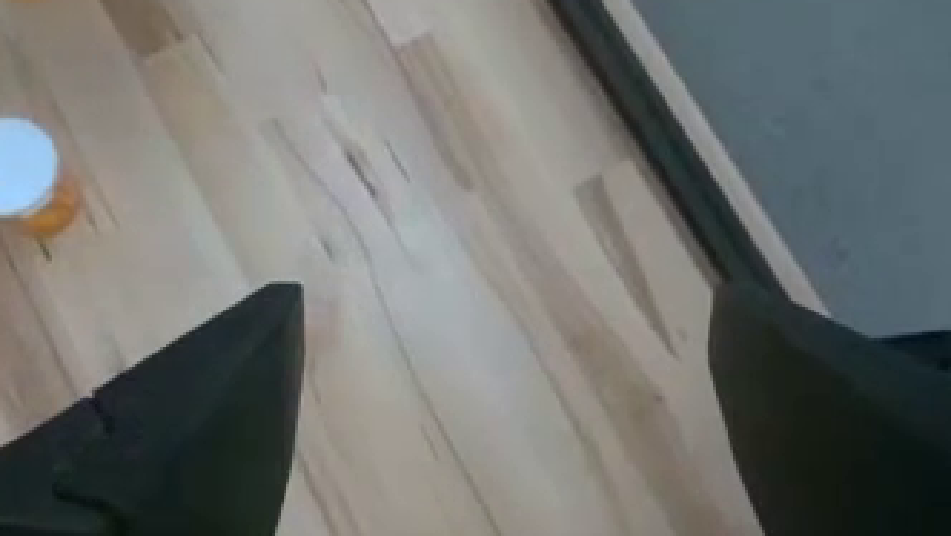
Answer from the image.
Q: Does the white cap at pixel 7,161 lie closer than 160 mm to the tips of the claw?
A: nope
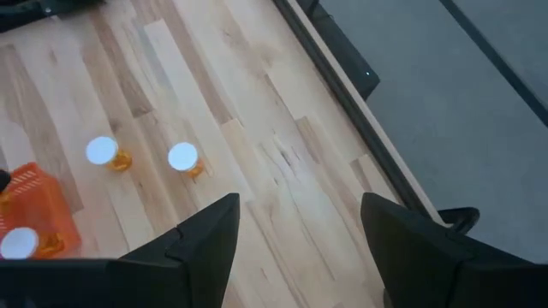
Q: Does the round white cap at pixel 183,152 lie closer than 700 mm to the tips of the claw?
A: yep
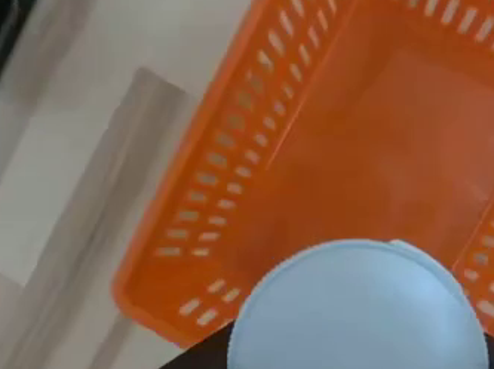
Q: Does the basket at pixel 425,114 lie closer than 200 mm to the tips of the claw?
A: yep
